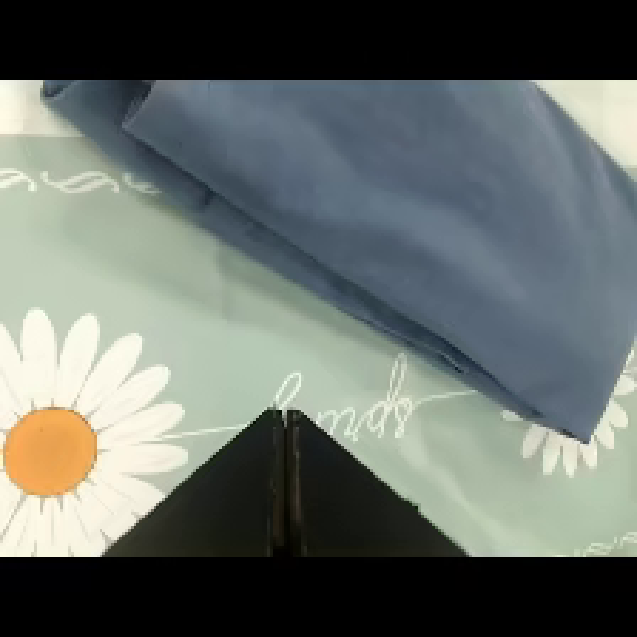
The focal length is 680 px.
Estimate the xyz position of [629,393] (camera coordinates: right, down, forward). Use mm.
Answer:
(224, 43, 460)

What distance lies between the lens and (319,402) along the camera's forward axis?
35.0 cm

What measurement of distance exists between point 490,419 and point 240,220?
190 mm

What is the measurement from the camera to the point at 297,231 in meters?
0.332

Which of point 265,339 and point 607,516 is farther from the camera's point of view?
point 607,516

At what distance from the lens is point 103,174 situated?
300 mm

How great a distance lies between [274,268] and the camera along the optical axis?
33.8cm

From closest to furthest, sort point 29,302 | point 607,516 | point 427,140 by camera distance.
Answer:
point 29,302 → point 427,140 → point 607,516

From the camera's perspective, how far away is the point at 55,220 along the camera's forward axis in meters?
0.291

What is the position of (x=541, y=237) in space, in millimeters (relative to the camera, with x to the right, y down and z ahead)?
(140, -53, 390)

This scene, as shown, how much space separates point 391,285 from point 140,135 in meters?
0.144

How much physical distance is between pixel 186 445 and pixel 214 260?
0.088 metres

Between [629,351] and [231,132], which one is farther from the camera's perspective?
[629,351]

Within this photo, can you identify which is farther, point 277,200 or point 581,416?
point 581,416

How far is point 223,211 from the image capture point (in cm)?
32.5

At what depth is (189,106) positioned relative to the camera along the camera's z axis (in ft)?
0.967

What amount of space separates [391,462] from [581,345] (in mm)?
138

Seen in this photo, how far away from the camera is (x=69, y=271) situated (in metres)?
0.293

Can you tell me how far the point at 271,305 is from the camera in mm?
337

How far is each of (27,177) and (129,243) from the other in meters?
0.050

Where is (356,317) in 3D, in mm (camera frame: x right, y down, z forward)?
(31, -7, 360)

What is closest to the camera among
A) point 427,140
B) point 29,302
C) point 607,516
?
point 29,302

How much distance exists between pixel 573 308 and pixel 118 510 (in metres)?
0.278
